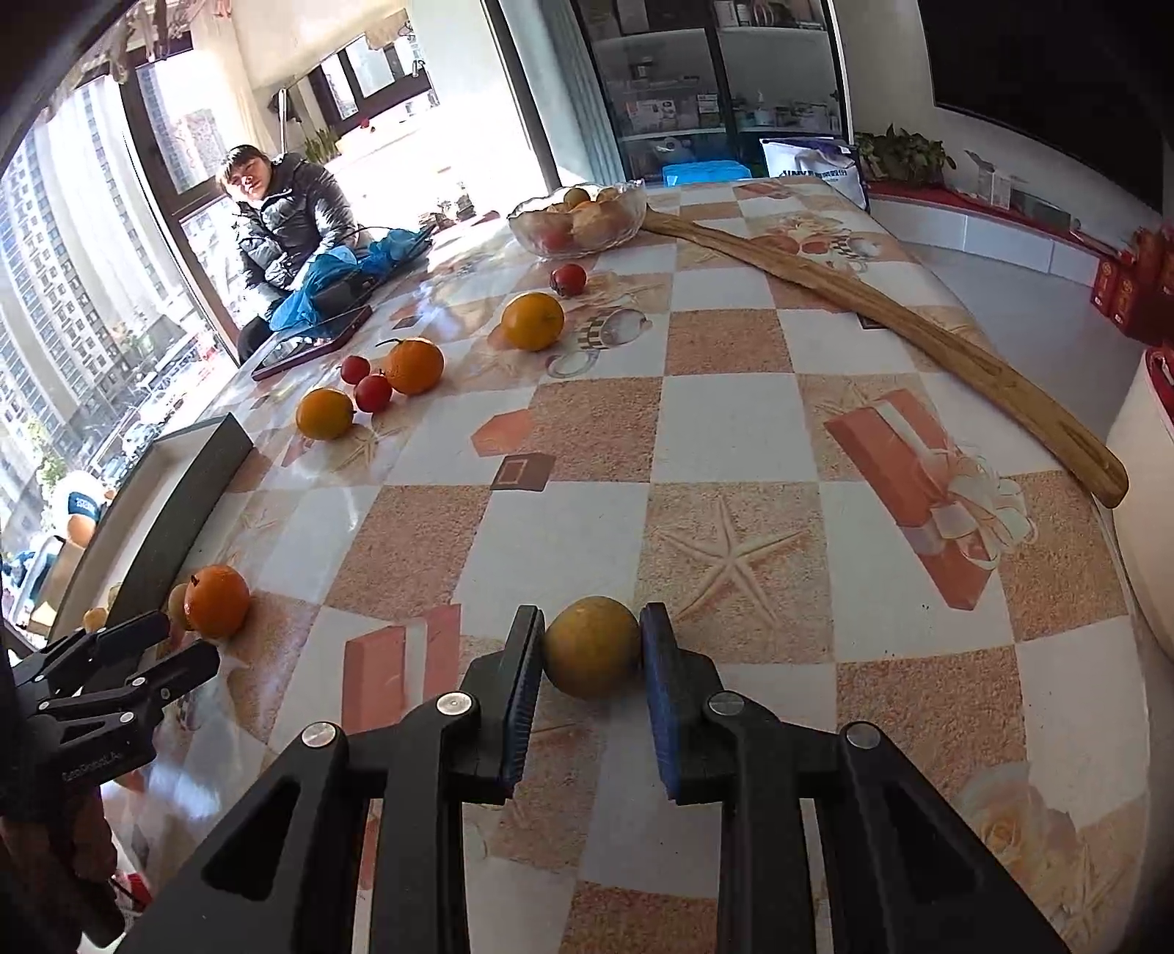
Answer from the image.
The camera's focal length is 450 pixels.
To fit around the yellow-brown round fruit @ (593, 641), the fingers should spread 2 centimeters.
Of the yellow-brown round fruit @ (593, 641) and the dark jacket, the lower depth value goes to the yellow-brown round fruit.
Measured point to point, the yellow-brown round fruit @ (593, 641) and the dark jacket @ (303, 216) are 157 centimeters apart.
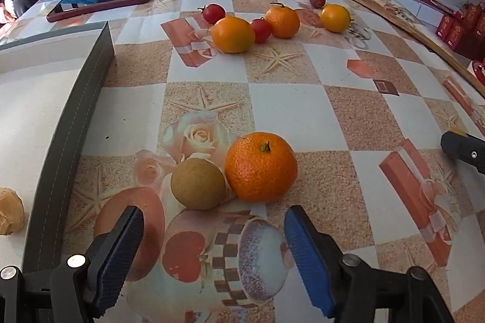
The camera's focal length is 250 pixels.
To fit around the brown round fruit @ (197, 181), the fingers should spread 3 centimeters.
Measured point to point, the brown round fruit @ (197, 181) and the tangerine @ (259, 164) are 3 centimeters apart.
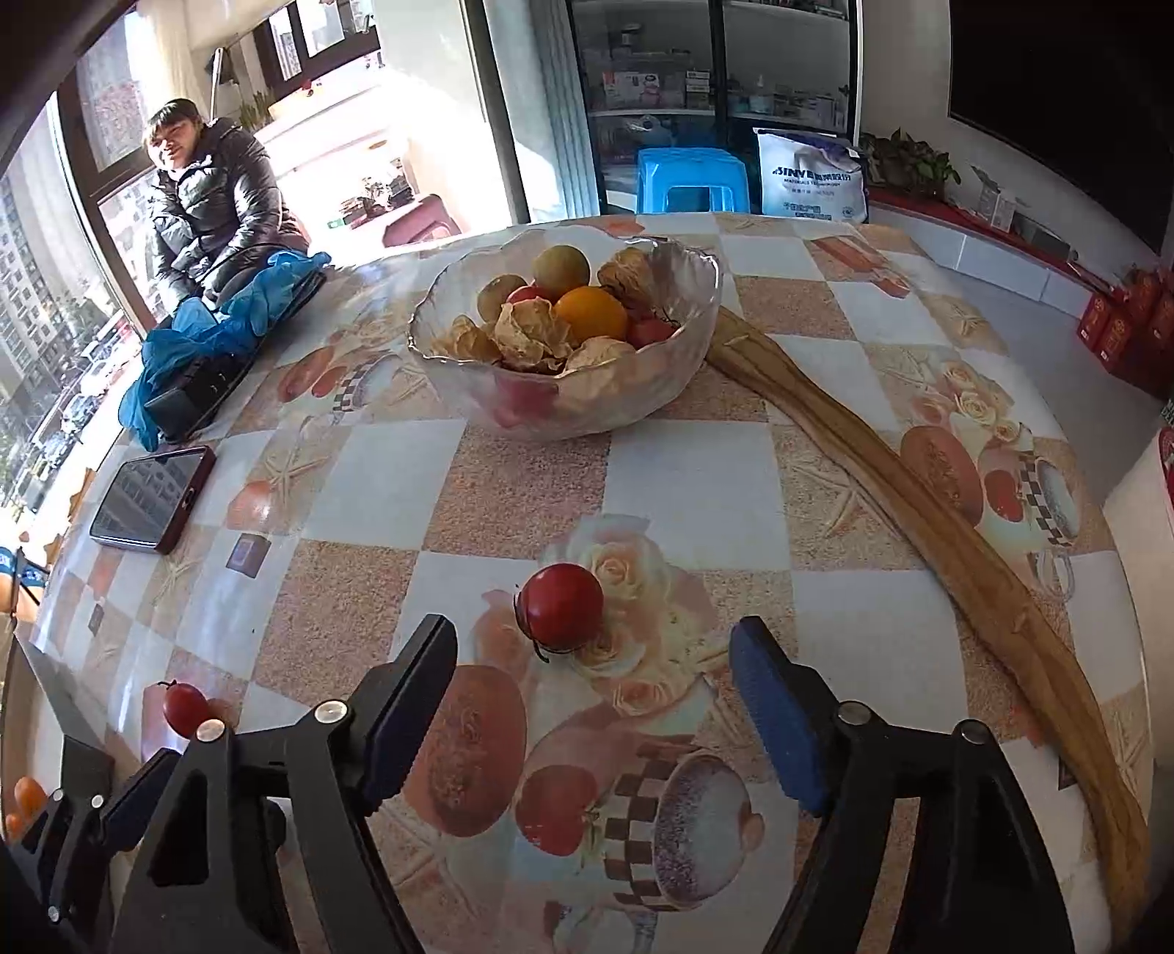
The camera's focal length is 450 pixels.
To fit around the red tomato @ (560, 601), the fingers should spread 2 centimeters.
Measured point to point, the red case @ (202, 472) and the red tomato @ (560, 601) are 24 centimeters apart.
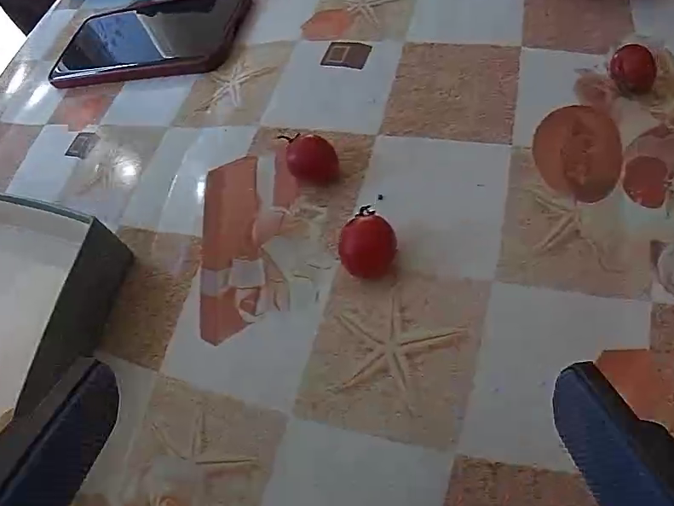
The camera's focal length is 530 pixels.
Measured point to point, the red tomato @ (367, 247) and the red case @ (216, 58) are 17 centimeters apart.
